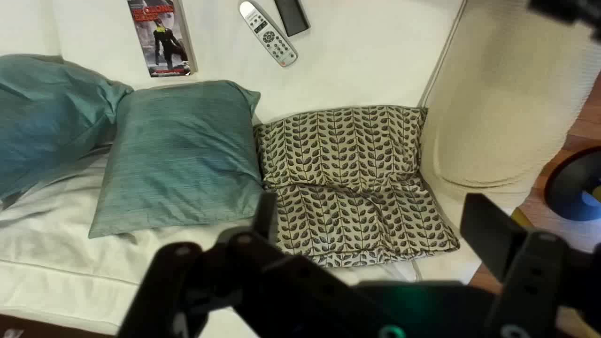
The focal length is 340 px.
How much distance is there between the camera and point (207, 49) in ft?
2.703

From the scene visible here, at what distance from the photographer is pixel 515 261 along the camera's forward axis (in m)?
0.096

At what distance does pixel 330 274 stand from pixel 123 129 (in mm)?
860

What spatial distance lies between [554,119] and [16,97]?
43.60 inches

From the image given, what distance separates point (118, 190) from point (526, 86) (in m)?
0.849

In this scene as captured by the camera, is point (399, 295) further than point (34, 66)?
No

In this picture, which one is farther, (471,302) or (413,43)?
(413,43)

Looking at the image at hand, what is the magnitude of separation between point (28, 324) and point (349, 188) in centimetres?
83.6

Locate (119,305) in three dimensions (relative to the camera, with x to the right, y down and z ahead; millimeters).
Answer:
(-431, 318, 808)

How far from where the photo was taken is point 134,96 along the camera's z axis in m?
0.859

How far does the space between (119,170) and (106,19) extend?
0.361 metres

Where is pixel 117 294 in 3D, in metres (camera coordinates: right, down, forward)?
(-0.437, 0.291, 0.809)

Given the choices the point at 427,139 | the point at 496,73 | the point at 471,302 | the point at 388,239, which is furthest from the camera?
the point at 427,139

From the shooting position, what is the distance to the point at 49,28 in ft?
2.730

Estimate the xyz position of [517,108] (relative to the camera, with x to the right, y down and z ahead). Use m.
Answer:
(0.409, -0.119, 0.660)

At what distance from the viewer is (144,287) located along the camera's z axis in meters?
0.093

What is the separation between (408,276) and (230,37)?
704 millimetres

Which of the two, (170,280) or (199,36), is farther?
(199,36)

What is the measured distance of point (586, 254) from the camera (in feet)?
0.377

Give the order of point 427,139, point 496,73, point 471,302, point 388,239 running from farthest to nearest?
point 427,139, point 388,239, point 496,73, point 471,302

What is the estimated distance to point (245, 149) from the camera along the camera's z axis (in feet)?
2.668

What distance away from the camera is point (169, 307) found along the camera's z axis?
0.085 m

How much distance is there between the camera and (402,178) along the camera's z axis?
2.751 ft
